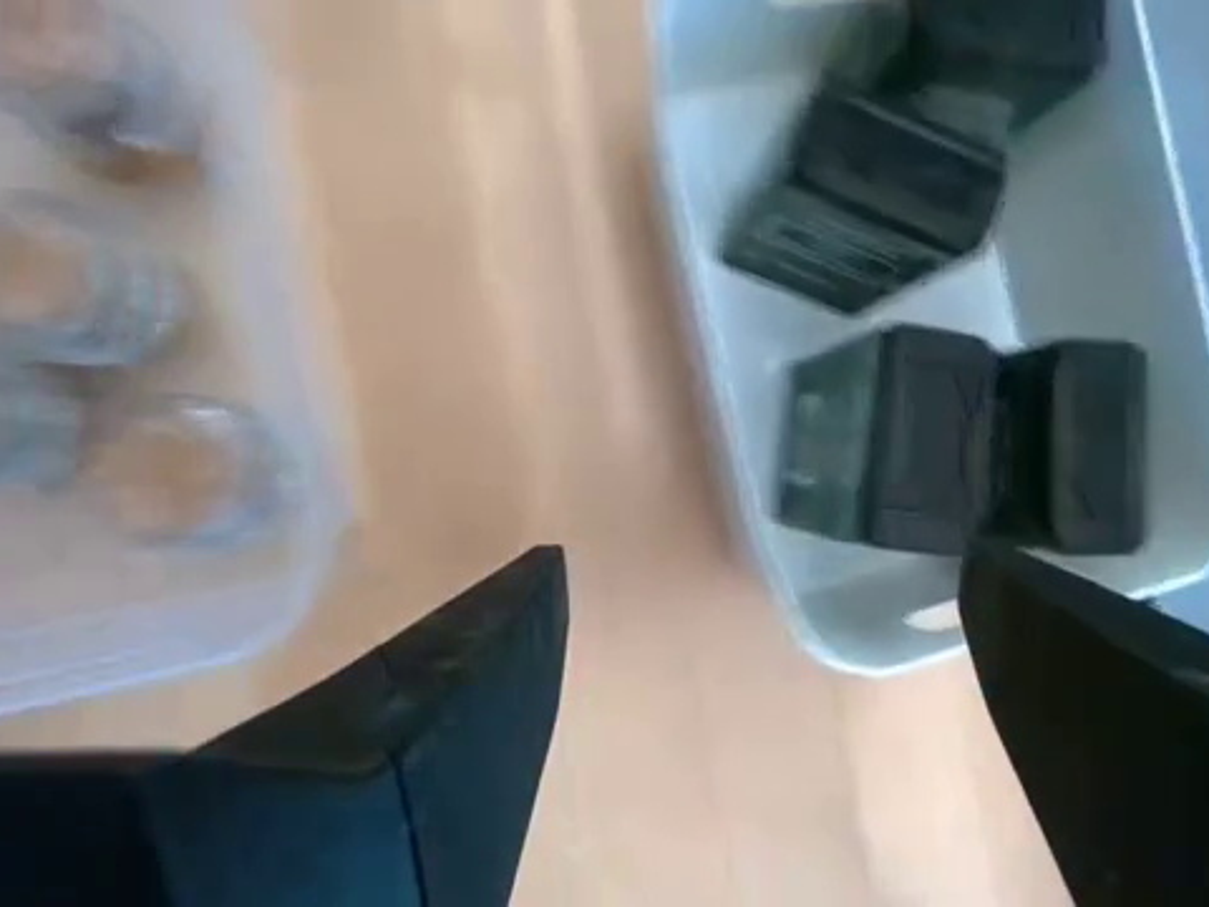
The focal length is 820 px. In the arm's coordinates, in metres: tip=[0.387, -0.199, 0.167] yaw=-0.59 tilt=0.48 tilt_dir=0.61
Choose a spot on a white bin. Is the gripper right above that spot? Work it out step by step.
White bin: pixel (1149, 228)
Where the gripper would land: (617, 552)
Gap right in the picture ≈ 0.143 m
Gap up in the picture ≈ 0.094 m
Picture right, in the arm's axes = (cos(yaw), sin(yaw)) = (cos(-0.59), sin(-0.59)) = (0.831, -0.556)
Picture up, in the arm's axes = (-sin(yaw), cos(yaw)) = (0.556, 0.831)
Move = gap right × picture right + gap up × picture up = 0.143 × (0.831, -0.556) + 0.094 × (0.556, 0.831) = (0.171, -0.001) m
Target = tip + move = (0.387, -0.199) + (0.171, -0.001) = (0.558, -0.200) m
Distance to move = √(0.171² + (-0.001)²) = 0.171 m
Lined up (within 0.02 m)? 0.171 ≥ 0.02, so no
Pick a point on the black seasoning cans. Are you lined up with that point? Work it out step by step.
Black seasoning cans: pixel (958, 442)
Where the gripper would land: (617, 552)
Gap right in the picture ≈ 0.079 m
Gap up in the picture ≈ 0.031 m
Picture right, in the arm's axes = (cos(yaw), sin(yaw)) = (cos(-0.59), sin(-0.59)) = (0.831, -0.556)
Picture up, in the arm's axes = (-sin(yaw), cos(yaw)) = (0.556, 0.831)
Move = gap right × picture right + gap up × picture up = 0.079 × (0.831, -0.556) + 0.031 × (0.556, 0.831) = (0.083, -0.018) m
Target = tip + move = (0.387, -0.199) + (0.083, -0.018) = (0.470, -0.217) m
Distance to move = √(0.083² + (-0.018)²) = 0.085 m
Lined up (within 0.02 m)? 0.085 ≥ 0.02, so no
